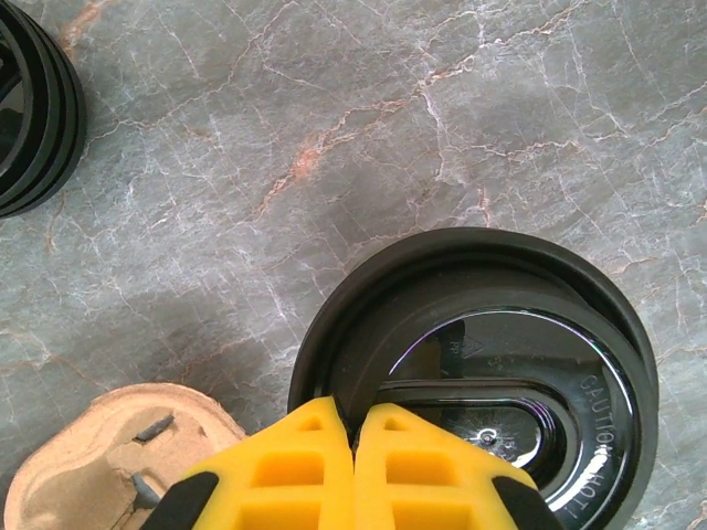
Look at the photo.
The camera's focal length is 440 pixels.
<question>How much distance lies between point (x=113, y=51) and point (x=439, y=110), point to point? Use m. Number only.</question>
<answer>0.146</answer>
<question>please estimate depth for point (x=88, y=283)
Use m. Number only.</question>
<answer>0.204</answer>
<question>Which is closer: point (x=113, y=51), point (x=449, y=328)?</question>
<answer>point (x=449, y=328)</answer>
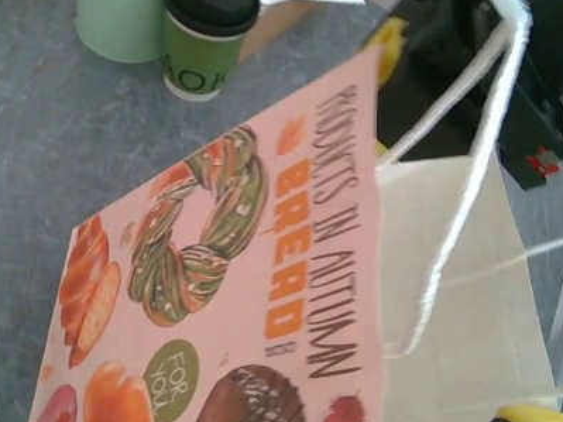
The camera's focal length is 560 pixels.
<question>How much distance lies between point (x=67, y=182) and point (x=151, y=141), point to point? Use m. Number only.</question>
<answer>0.092</answer>
<question>please estimate depth for point (x=67, y=182)
Use m. Number only.</question>
<answer>0.482</answer>
<question>Which is closer: point (x=302, y=44), point (x=495, y=373)?</question>
<answer>point (x=495, y=373)</answer>
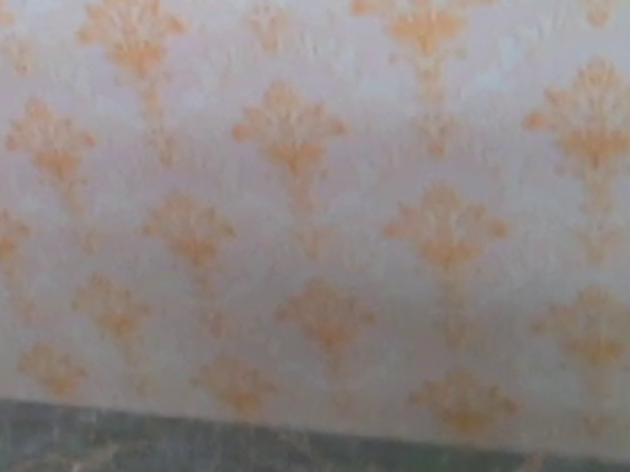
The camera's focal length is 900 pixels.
<question>How much distance lies between point (x=450, y=395) and point (x=115, y=438), point to point? Use m. Number only.</question>
<answer>0.232</answer>
<question>please estimate depth for point (x=115, y=438)
Use m. Number only.</question>
<answer>0.607</answer>
<question>Which is closer: point (x=622, y=106), point (x=224, y=375)?</question>
<answer>point (x=622, y=106)</answer>
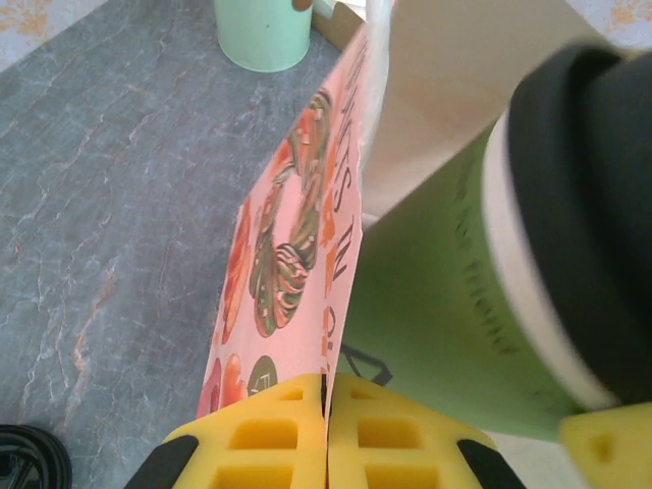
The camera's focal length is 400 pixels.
<question>How much distance lies between point (x=93, y=101) and point (x=92, y=74), point to point? Use m. Number only.</question>
<answer>0.035</answer>
<question>please estimate depth for point (x=650, y=297)
Use m. Number only.</question>
<answer>0.054</answer>
<question>Which is closer: point (x=92, y=74), point (x=493, y=313)?</question>
<answer>point (x=493, y=313)</answer>
